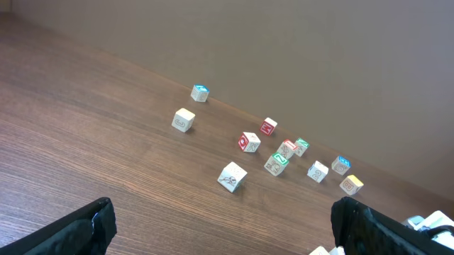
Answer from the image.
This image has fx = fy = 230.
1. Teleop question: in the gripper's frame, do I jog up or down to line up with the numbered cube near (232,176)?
Down.
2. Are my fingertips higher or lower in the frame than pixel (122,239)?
Higher.
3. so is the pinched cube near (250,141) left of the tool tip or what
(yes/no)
No.
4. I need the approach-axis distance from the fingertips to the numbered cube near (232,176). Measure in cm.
Roughly 20.6 cm.
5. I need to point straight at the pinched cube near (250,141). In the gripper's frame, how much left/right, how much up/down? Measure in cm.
4.3 cm to the right, 14.9 cm down.
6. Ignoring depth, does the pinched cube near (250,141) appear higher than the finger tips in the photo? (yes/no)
Yes.
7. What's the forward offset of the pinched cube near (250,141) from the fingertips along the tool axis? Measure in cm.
Roughly 32.3 cm.
